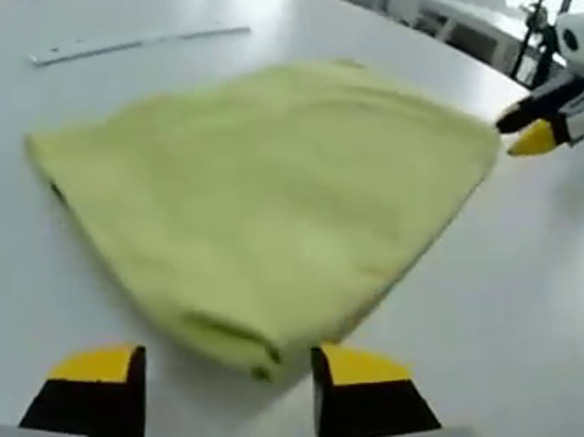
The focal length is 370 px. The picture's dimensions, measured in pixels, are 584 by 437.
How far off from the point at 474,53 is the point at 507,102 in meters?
2.252

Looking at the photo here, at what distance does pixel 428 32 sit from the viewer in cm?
218.2

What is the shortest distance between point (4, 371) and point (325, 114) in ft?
0.931

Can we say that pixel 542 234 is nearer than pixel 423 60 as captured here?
Yes

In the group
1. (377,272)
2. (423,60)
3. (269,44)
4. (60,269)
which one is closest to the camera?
(60,269)

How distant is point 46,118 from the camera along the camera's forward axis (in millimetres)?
235

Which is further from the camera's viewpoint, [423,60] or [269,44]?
[423,60]

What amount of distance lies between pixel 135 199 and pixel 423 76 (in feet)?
1.391

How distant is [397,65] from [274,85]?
9.35 inches

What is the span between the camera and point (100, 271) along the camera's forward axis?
0.159 meters

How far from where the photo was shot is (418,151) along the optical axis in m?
0.295

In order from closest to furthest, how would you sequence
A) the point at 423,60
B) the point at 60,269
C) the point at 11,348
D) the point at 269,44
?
the point at 11,348
the point at 60,269
the point at 269,44
the point at 423,60

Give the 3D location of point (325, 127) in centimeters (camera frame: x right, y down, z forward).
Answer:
(2.7, -7.1, 28.7)

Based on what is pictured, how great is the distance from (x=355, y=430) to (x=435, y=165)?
25.1cm

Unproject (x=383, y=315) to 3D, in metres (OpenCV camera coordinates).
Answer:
(0.047, 0.048, 0.181)

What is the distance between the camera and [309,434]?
130 millimetres

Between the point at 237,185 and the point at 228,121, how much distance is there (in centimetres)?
7.1

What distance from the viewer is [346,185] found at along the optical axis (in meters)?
0.240

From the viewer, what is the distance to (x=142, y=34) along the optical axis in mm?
392

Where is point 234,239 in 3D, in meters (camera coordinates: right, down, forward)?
(-0.029, 0.011, 0.189)

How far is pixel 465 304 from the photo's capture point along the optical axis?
0.194 m

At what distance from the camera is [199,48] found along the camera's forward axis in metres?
0.381

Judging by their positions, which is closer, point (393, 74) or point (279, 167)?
point (279, 167)
